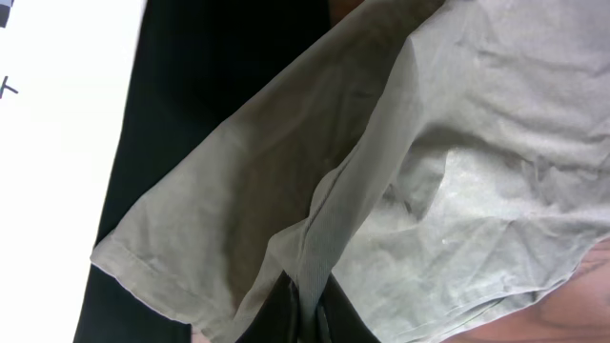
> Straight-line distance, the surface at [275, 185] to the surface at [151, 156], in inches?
It's about 3.3 in.
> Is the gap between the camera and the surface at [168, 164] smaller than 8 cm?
No.
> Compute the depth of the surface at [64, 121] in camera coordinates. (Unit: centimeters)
Depth: 18.4 cm.
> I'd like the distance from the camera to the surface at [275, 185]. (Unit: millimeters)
It's about 220 mm away.
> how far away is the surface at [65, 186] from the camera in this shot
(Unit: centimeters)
Somewhere near 19.1 cm.
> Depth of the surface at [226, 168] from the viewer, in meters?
Approximately 0.213 m.
